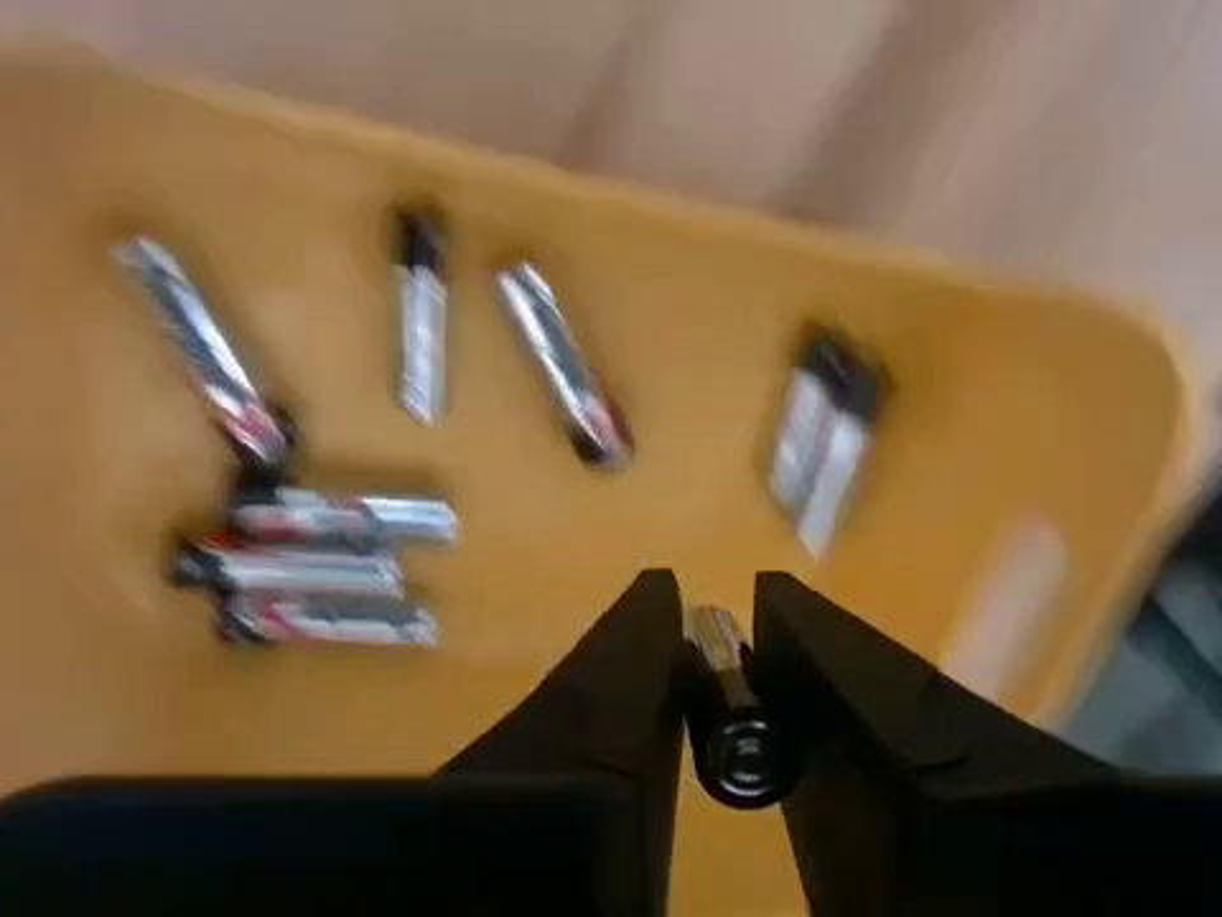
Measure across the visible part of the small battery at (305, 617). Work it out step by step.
Real size ≈ 4.6 cm
Endpoints: (220, 616), (433, 620)
Apparent size = sqrt((433 - 220)^2 + (620 - 616)^2) = 213 px
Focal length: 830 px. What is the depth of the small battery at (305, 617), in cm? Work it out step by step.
Depth = focal length * real size / apparent size = 830 * 4.6 / 213 = 17.9 cm
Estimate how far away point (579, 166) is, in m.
0.170
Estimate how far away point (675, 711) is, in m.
0.079
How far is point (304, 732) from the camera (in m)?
0.185
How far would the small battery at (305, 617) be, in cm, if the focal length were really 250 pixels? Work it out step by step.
Depth = focal length * real size / apparent size = 250 * 4.6 / 213 = 5.4 cm
